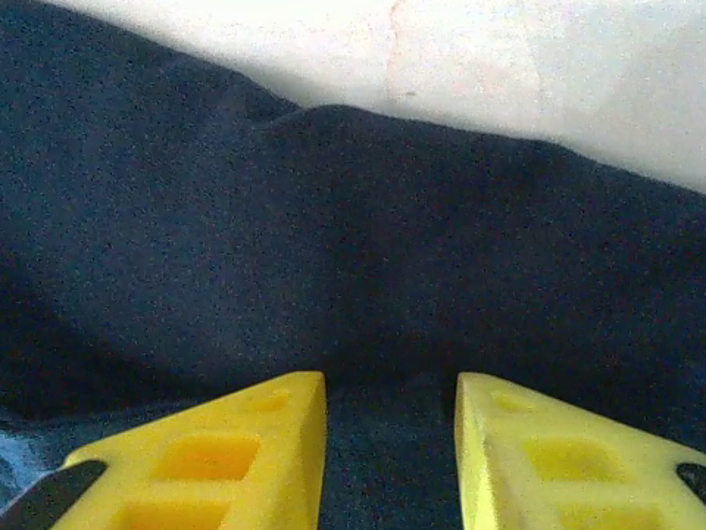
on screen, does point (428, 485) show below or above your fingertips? below
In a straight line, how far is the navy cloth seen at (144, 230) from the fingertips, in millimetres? 61
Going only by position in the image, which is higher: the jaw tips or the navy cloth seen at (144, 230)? the navy cloth seen at (144, 230)
